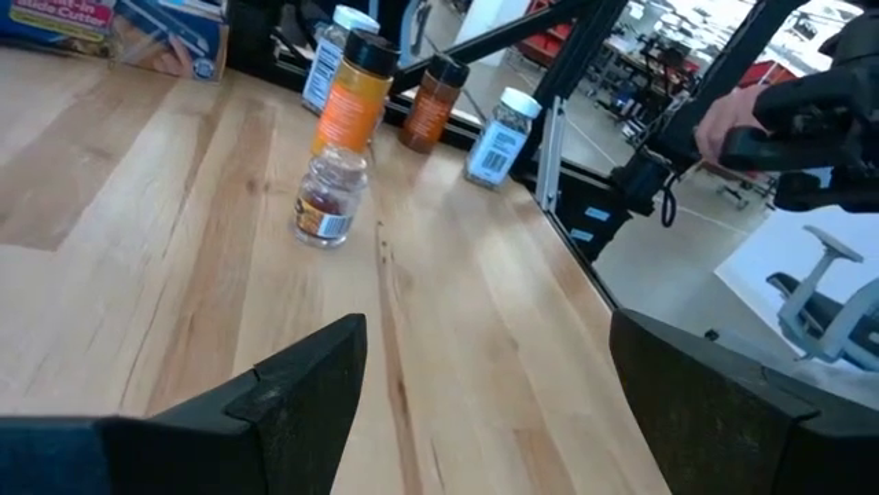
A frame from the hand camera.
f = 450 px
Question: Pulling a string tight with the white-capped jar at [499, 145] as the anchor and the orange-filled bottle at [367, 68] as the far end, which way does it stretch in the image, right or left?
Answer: left

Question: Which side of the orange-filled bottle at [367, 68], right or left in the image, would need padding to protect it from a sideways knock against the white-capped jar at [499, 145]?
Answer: right

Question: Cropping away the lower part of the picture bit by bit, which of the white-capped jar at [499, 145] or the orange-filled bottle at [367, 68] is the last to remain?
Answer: the orange-filled bottle

